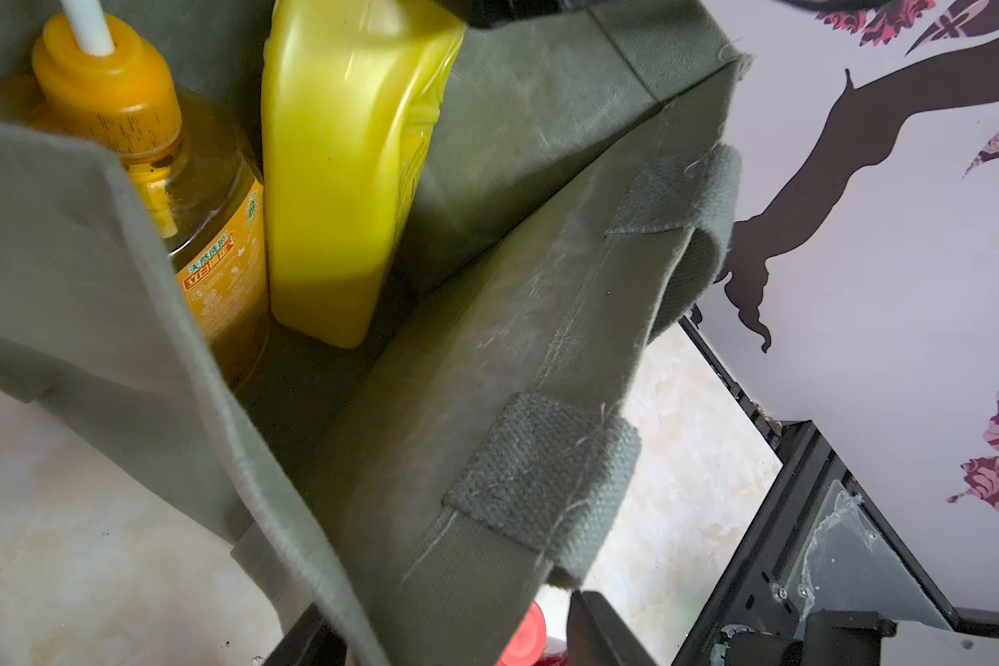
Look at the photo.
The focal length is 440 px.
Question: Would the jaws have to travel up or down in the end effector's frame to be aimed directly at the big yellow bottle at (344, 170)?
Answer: up

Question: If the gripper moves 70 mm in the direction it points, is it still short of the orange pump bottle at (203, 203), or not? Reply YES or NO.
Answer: YES

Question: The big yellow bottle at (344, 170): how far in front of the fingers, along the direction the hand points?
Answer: 15.0 cm

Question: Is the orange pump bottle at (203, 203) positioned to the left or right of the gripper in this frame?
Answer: left

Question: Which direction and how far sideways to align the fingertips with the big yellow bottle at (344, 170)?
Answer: left: 4.9 cm

